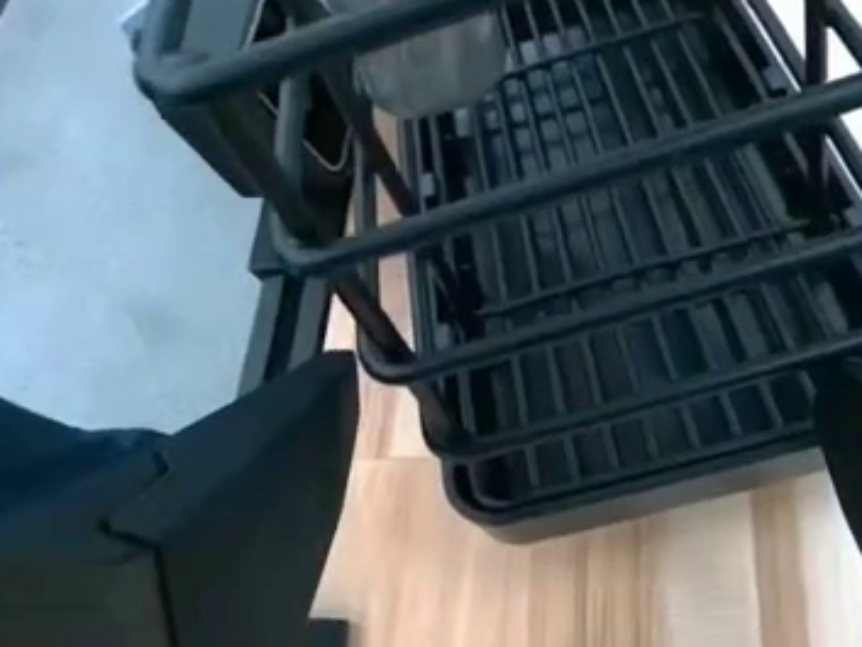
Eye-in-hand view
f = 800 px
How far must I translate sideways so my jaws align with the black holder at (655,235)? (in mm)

19 mm to the right

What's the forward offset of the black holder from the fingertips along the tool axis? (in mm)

62 mm

